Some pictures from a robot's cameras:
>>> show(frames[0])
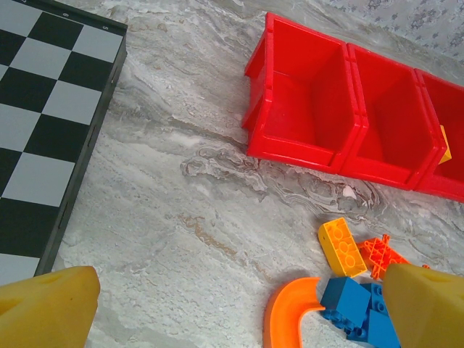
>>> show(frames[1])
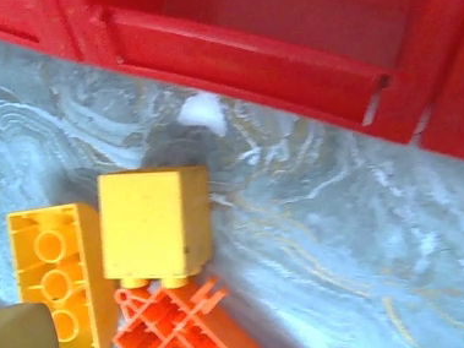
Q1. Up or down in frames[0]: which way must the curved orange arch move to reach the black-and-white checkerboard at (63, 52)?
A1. up

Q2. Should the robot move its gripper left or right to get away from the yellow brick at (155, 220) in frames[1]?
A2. right

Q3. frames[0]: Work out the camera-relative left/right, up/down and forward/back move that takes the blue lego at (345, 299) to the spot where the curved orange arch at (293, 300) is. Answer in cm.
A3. left by 5.2, down by 0.1, forward by 0.0

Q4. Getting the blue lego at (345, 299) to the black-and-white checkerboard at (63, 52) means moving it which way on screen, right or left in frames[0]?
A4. left

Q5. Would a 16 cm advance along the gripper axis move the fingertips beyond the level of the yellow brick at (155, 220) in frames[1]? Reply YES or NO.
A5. YES.

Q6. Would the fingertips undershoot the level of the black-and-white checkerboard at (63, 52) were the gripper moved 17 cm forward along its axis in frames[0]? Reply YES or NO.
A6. YES.

